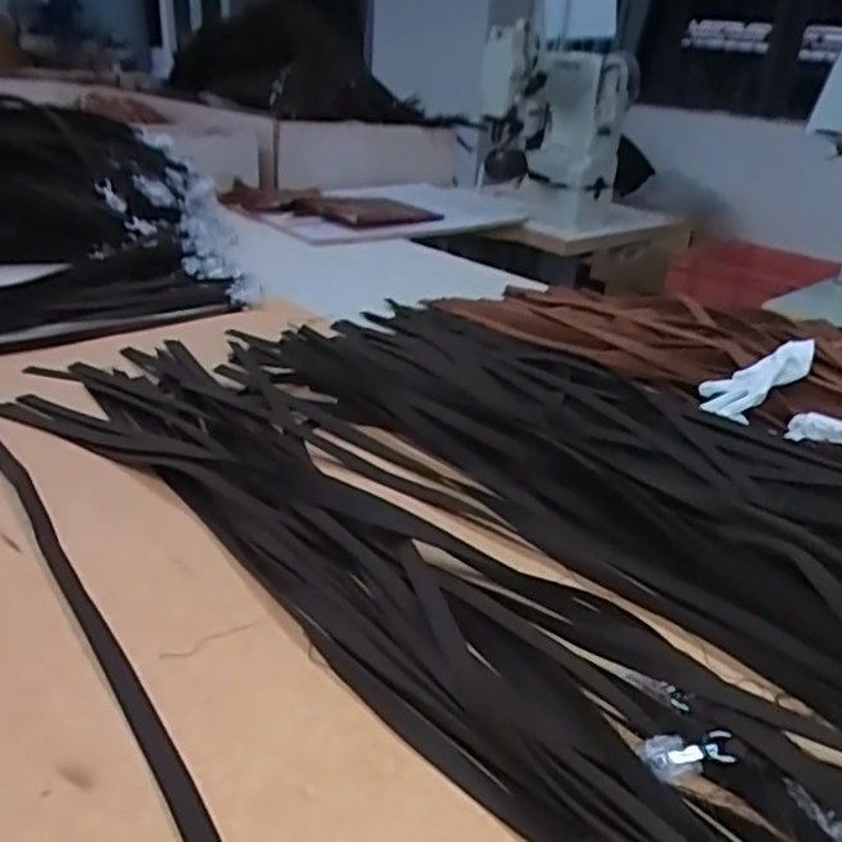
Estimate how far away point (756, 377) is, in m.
0.879
